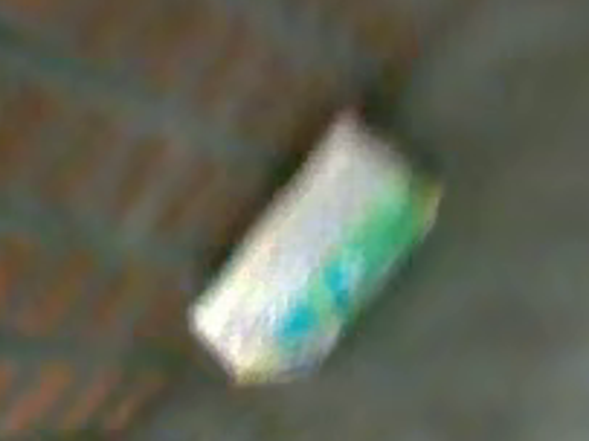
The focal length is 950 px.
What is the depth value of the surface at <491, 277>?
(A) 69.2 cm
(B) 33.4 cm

B

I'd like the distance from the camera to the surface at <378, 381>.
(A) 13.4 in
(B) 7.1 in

A

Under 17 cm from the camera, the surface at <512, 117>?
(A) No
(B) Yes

A

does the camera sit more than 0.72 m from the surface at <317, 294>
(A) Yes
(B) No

B

